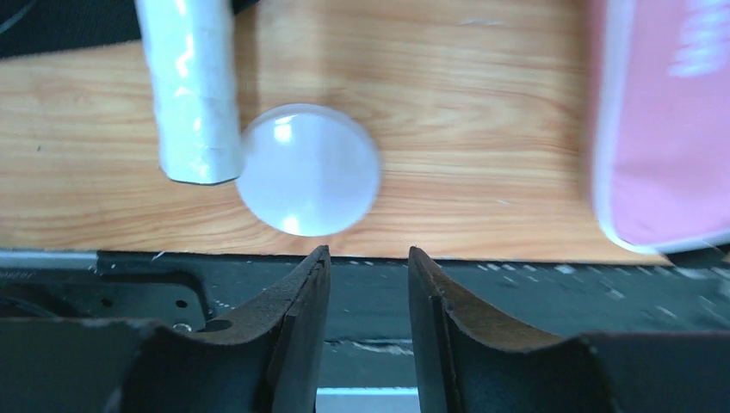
Prompt: which way from the white tube are the jaws in the image, right or left?
Response: right

Prompt: If the robot picked up the thin white round lid, would it need to carry it left or right to reach the white tube?
Response: left

Prompt: Destination is the white tube. Moving the thin white round lid there: closer to the camera or farther from the camera?
Response: closer

